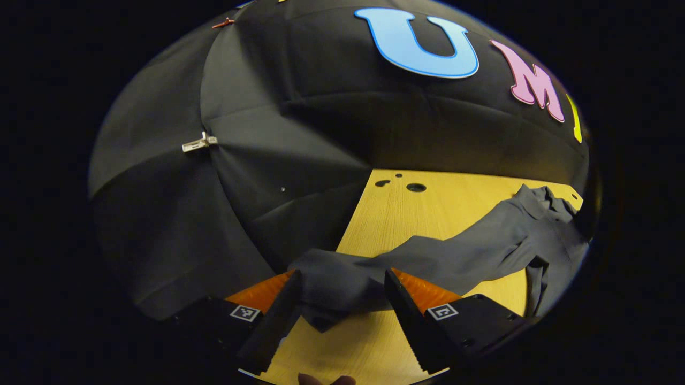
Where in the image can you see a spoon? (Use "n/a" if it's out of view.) n/a
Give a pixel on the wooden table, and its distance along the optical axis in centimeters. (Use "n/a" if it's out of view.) (396,219), 32.7 centimeters
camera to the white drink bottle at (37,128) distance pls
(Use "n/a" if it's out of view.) n/a
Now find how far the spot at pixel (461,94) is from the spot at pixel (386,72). ~20.3 centimeters
